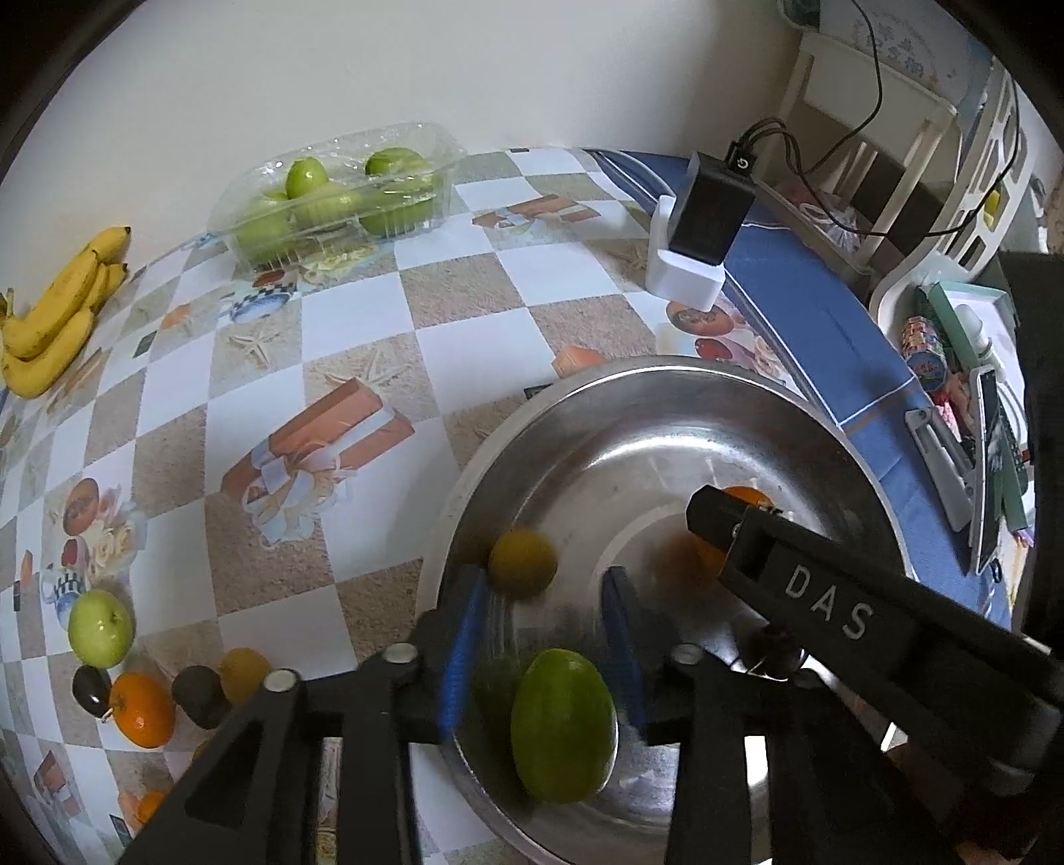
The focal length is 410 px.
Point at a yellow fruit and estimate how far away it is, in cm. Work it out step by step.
Position in the image: (523, 561)
Endpoints: (506, 595), (538, 532)
Size in pixels = sqrt((538 - 506)^2 + (595 - 532)^2) = 71 px
True size: about 2.7 cm
Distance from the camera = focal length * true size / size in pixels = 410 * 2.7 / 71 = 15.6 cm
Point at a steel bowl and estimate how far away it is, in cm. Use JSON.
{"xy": [665, 380], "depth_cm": 17.5}
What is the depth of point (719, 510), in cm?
12.9
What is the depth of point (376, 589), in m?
0.150
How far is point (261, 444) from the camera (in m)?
0.168
